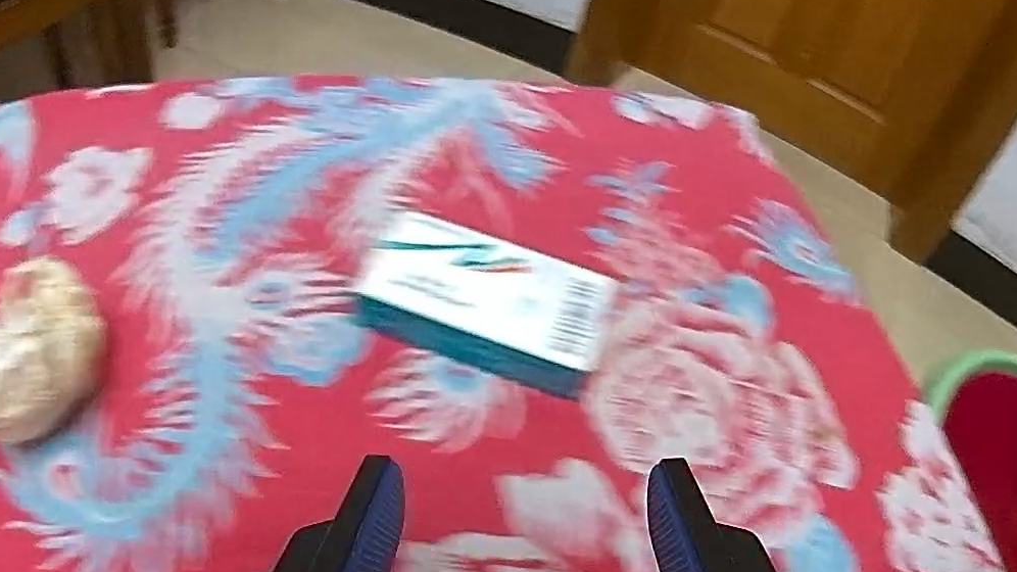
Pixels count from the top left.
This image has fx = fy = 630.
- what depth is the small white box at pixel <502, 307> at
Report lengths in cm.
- around 22.9 centimetres
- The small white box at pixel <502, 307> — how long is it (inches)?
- around 3.6 inches
